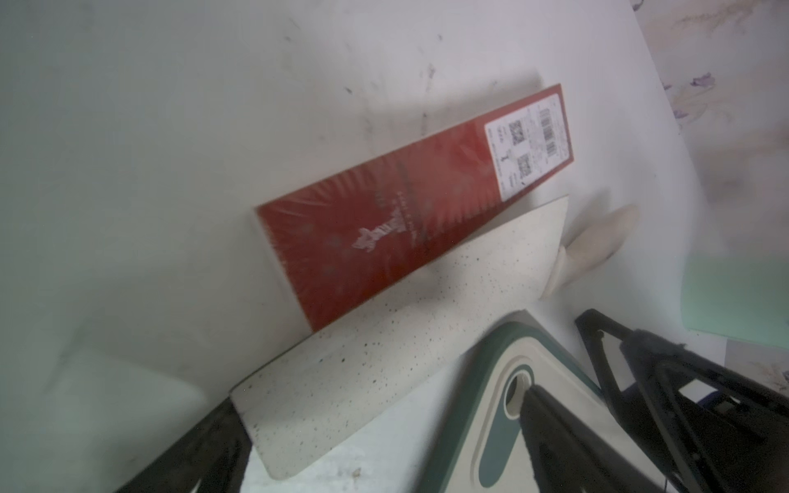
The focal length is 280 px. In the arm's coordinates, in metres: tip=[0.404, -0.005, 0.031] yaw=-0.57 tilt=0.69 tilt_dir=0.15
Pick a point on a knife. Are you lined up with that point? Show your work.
Knife: at (384, 354)
Spot straight below the gripper: (365, 373)
Error right in the image ≈ 0.008 m
Error up in the image ≈ 0.005 m
Image right, in the arm's axes = (cos(yaw), sin(yaw)) = (cos(-0.57), sin(-0.57)) = (0.842, -0.540)
Image up, in the arm's axes = (-sin(yaw), cos(yaw)) = (0.540, 0.842)
Move = error right × image right + error up × image up = 0.008 × (0.842, -0.540) + 0.005 × (0.540, 0.842) = (0.009, 0.000) m
New position = tip + move = (0.404, -0.005) + (0.009, 0.000) = (0.413, -0.005) m
Length of the move = √(0.009² + 0.000²) = 0.009 m
Lined up (within 0.02 m)? 0.009 < 0.02, so yes
